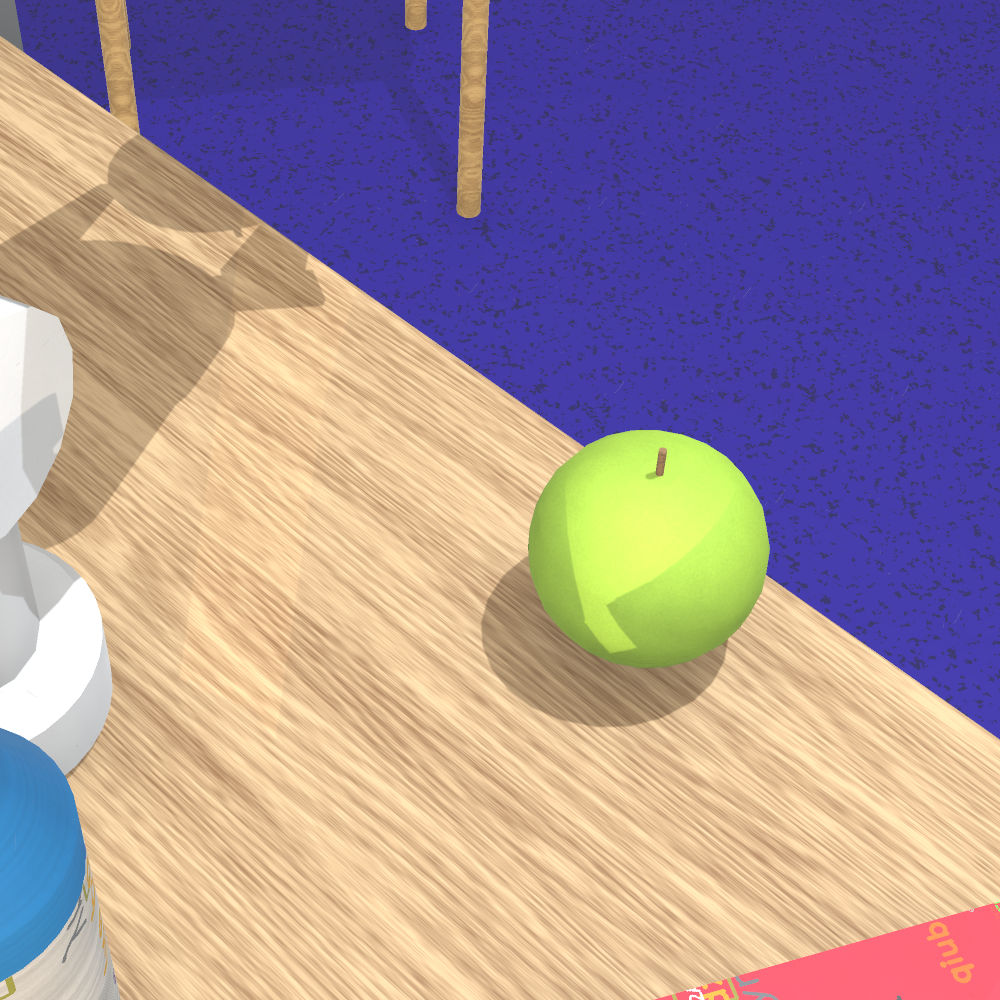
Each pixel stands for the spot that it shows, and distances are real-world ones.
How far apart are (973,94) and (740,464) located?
0.74 metres

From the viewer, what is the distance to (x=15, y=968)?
43.2cm

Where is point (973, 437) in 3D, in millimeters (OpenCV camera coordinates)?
(501, -66, 2009)

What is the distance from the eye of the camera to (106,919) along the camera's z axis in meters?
0.55

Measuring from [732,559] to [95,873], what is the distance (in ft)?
0.69

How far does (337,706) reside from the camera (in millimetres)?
602

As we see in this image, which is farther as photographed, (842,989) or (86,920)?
(842,989)

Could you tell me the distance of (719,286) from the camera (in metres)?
2.15

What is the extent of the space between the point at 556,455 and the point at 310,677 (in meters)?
0.13

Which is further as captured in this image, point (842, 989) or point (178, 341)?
point (178, 341)

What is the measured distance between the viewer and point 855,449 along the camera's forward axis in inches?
78.35

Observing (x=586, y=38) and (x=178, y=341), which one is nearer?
(x=178, y=341)

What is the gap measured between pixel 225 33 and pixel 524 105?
40.5 cm

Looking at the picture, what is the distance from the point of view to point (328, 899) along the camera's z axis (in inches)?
21.87

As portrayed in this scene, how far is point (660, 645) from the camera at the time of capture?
1.904 feet

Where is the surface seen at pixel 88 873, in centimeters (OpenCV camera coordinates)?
(-9.9, 9.0, 45.6)

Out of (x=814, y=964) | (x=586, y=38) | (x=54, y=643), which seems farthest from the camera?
(x=586, y=38)

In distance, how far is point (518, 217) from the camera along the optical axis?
87.37 inches

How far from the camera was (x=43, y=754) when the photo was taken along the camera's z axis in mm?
451

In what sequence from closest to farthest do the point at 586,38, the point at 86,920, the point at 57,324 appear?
1. the point at 86,920
2. the point at 57,324
3. the point at 586,38

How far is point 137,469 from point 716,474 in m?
0.21

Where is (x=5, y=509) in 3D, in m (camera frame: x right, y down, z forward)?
(-0.130, 0.002, 0.499)
